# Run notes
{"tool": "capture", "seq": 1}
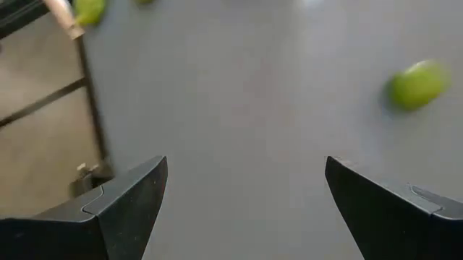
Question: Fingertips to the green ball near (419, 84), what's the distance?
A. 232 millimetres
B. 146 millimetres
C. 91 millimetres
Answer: A.

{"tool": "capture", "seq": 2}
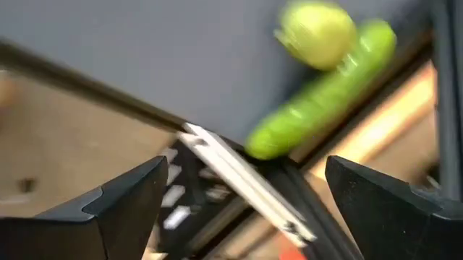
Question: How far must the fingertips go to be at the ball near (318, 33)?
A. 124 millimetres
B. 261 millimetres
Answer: A.

